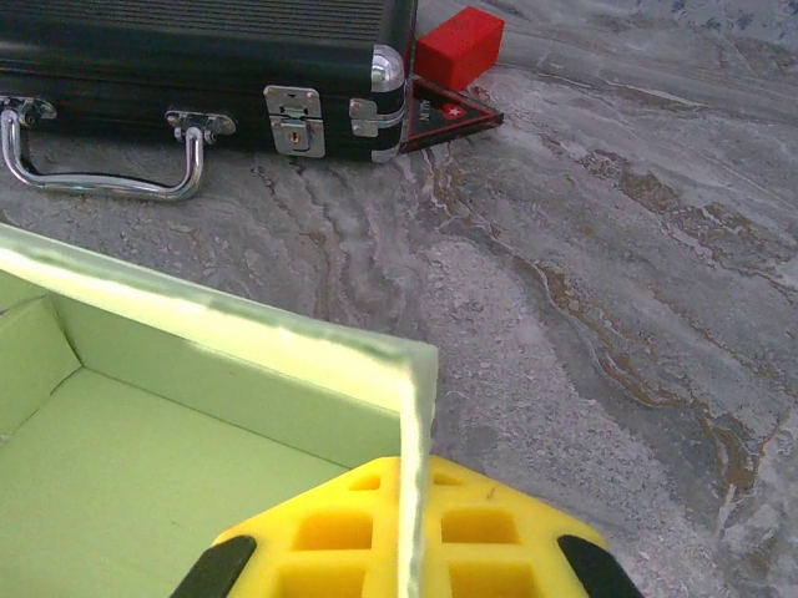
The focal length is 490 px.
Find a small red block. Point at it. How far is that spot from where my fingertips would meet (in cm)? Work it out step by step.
Where the fingertips would meet: at (406, 483), depth ≈ 9.3 cm
Small red block: at (458, 50), depth ≈ 29.5 cm
Ahead = object depth − fingertip depth = 29.5 − 9.3 = 20.2 cm
Right of the fingertips ≈ 3.4 cm
Down from the fingertips ≈ -18.8 cm
Total distance = √(ahead² + right² + down²) = √(20.2² + 3.4² + (-18.8)²) = 27.8 cm
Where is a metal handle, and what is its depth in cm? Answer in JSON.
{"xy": [197, 130], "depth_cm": 24.3}
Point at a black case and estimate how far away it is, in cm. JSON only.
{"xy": [294, 77], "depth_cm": 22.8}
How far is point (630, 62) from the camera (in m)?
0.35
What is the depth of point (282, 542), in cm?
6.3
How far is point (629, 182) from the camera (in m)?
0.28
